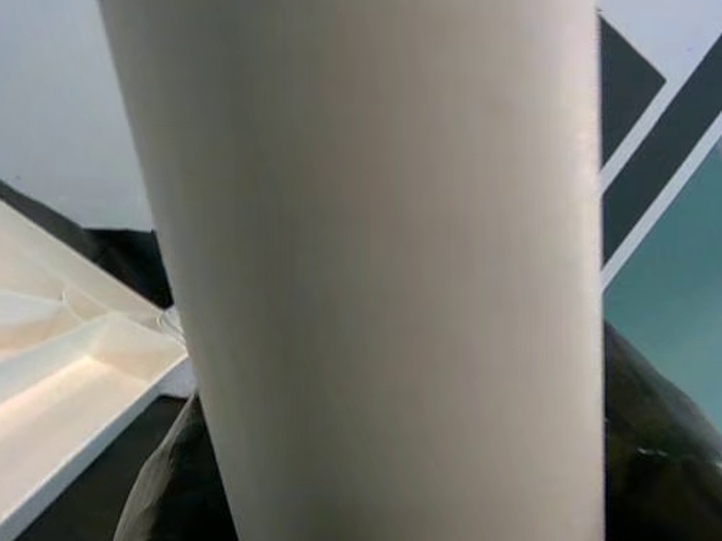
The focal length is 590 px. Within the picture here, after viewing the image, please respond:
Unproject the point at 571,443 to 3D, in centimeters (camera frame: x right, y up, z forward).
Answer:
(2.0, -1.6, 5.6)

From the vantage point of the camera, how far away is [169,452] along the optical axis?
66mm

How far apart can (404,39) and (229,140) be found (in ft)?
0.055

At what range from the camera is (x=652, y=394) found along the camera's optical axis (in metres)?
0.064

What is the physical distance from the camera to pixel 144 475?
0.218 ft

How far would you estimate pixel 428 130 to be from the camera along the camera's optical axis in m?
0.051

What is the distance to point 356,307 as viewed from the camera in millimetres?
53

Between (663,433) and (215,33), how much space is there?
5.7 cm

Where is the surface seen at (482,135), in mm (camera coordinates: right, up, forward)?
(11, 12, 51)

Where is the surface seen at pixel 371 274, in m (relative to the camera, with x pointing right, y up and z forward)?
(0.001, 0.000, 0.053)

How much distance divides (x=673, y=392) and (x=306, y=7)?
5.5cm

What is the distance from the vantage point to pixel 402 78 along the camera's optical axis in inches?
1.93

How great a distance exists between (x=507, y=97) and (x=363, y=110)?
0.013m

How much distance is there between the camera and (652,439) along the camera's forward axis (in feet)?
0.199

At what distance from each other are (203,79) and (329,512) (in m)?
0.041

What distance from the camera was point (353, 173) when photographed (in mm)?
51

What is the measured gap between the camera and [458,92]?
1.97 inches
